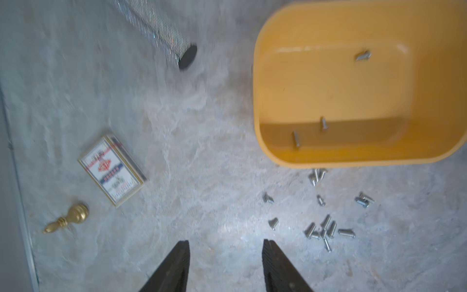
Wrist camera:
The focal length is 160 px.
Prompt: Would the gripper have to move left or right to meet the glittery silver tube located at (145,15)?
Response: Confirmed: left.

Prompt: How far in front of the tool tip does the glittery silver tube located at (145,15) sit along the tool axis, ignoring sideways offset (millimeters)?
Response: The glittery silver tube located at (145,15) is 182mm ahead.

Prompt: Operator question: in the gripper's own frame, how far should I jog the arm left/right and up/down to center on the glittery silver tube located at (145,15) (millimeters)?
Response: To center the glittery silver tube located at (145,15) on the tool axis, the gripper moves 100mm to the left and 136mm up.

